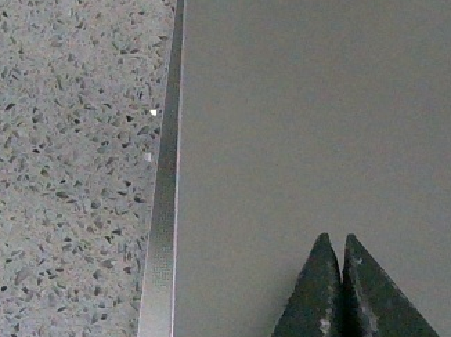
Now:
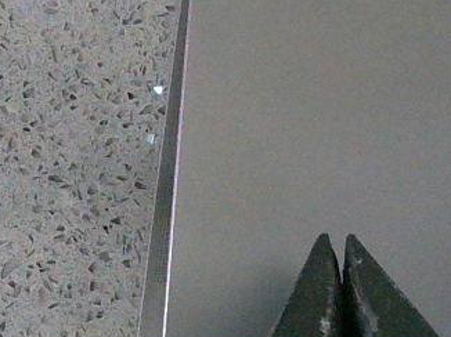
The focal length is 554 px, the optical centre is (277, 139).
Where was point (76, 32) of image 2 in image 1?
[79, 62]
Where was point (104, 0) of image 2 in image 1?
[103, 33]
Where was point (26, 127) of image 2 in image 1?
[36, 149]
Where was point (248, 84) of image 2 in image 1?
[234, 106]
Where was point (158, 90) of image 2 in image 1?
[153, 113]
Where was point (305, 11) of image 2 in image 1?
[286, 38]
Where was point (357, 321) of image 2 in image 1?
on the gripper
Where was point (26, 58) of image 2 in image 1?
[35, 87]
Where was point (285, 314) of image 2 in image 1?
on the gripper
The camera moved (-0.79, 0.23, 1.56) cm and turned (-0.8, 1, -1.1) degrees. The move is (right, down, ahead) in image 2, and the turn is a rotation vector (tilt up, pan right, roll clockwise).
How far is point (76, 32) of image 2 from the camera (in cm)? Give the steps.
Match in image 1: (79, 62)
Lens distortion: small
Corrected for the turn = (79, 62) rotated by (0.8, -1, 1.1) degrees = (69, 50)
Shift in y = 50 - 32 = 18 px
Pixels from centre = 50 - 139 = -89 px
Depth = (focal length * move down - pixels from centre * move ahead) / shift = (554 * 0.23 - (-89) * 1.56) / 18 = (127.42 - (-138.84)) / 18 = 266.26 / 18 = 14.8 cm
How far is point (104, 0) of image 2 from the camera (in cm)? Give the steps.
Match in image 1: (103, 33)
Lens distortion: small
Corrected for the turn = (103, 33) rotated by (0.8, -1, 1.1) degrees = (94, 21)
Shift in y = 21 - 0 = 21 px
Pixels from centre = 21 - 139 = -118 px
Depth = (focal length * move down - pixels from centre * move ahead) / shift = (554 * 0.23 - (-118) * 1.56) / 21 = (127.42 - (-184.08)) / 21 = 311.5 / 21 = 14.8 cm
